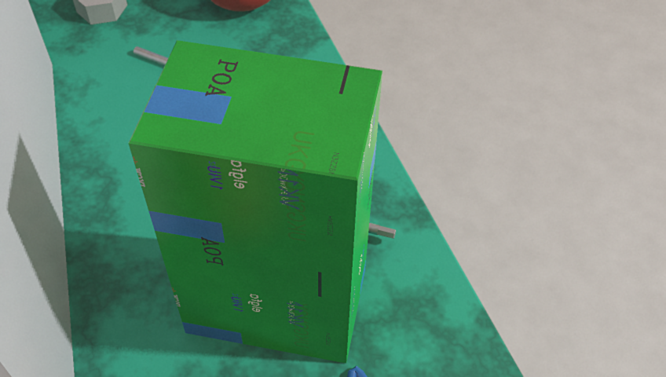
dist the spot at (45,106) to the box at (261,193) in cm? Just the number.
24.2
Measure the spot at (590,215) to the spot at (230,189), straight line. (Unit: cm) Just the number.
142.8
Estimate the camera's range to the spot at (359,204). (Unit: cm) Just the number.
31.4
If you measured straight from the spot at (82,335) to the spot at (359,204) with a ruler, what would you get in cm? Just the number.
19.4
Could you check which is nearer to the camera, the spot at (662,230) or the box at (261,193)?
box at (261,193)
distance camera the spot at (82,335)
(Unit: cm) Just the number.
42.0
